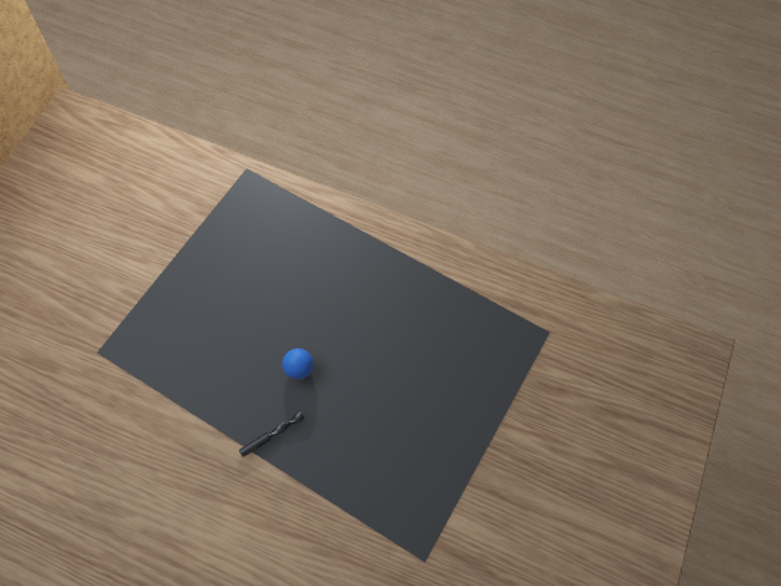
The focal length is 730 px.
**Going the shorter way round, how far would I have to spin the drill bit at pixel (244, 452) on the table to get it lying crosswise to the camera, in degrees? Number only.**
35

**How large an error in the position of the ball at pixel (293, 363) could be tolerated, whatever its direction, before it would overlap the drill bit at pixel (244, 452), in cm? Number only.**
4.1

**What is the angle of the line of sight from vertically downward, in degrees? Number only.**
25

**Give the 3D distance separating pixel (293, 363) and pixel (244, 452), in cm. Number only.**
12.5

